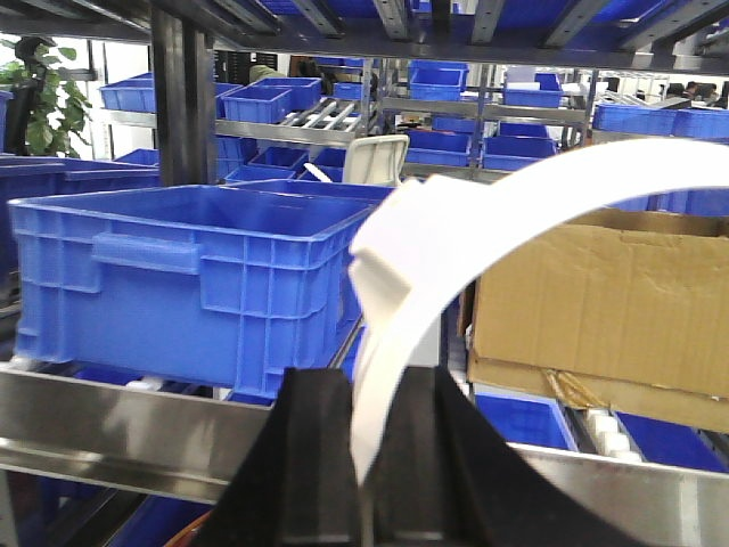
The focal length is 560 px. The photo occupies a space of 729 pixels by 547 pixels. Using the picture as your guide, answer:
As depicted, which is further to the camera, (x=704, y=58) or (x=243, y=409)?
(x=704, y=58)

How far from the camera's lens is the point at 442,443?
3.69 inches

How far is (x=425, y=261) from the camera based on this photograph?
10.1 centimetres

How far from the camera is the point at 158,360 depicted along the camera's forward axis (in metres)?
0.545

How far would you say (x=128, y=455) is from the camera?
54.1 cm

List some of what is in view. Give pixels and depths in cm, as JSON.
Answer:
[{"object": "big blue bin", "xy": [182, 285], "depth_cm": 52.2}, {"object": "cardboard box", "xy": [594, 309], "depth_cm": 55.5}, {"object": "steel rail", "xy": [113, 429], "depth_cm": 52.9}, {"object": "PVC pipe", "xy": [400, 256], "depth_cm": 10.7}]

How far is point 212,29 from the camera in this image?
96.4 cm

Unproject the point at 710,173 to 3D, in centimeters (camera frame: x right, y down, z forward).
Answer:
(6.1, -1.5, 10.1)

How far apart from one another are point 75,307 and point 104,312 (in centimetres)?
3.0

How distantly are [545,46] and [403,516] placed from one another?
3.859 ft

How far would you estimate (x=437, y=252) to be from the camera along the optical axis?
3.96 inches

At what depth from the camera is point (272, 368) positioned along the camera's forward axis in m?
0.533

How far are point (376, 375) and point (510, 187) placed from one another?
1.63 inches

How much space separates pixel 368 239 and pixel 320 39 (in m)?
1.140

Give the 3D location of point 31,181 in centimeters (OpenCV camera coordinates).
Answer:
(-54.6, -12.2, 93.8)

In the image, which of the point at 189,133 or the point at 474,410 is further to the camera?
the point at 189,133

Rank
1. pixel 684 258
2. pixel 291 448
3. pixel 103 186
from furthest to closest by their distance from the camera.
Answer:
pixel 103 186
pixel 684 258
pixel 291 448

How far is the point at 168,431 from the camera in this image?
524 mm
